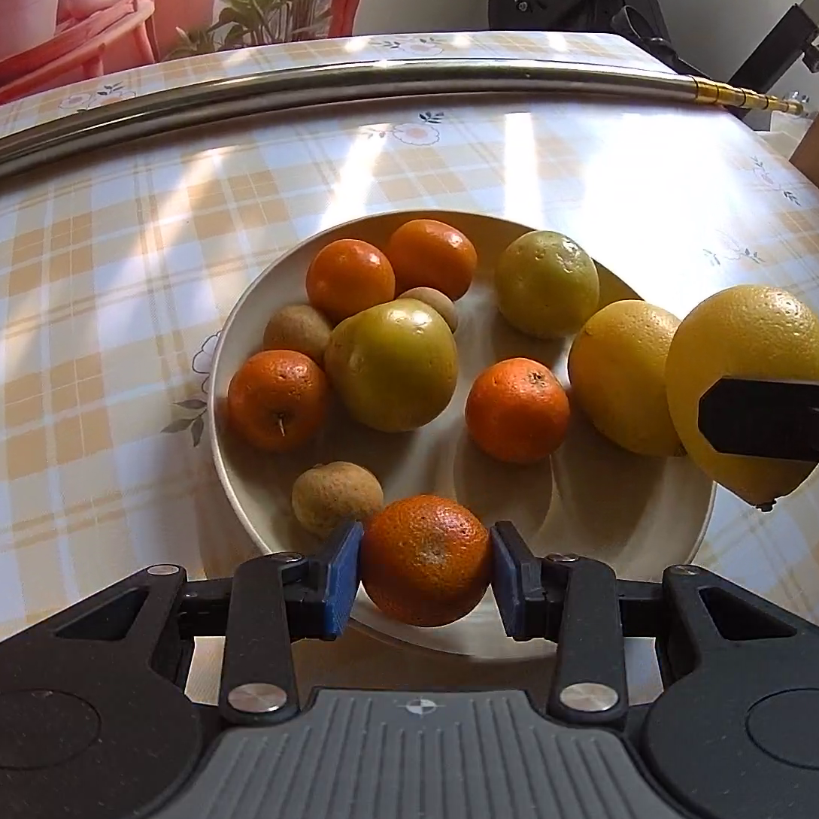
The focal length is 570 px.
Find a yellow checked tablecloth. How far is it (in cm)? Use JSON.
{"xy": [20, 312], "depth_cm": 21.6}
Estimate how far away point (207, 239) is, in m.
0.26
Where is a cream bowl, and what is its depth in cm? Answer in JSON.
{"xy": [652, 530], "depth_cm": 19.1}
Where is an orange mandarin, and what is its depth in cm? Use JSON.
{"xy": [426, 560], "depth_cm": 12.5}
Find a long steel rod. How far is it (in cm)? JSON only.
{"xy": [298, 83], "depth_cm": 31.4}
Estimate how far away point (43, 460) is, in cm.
18.2
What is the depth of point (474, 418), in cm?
19.7
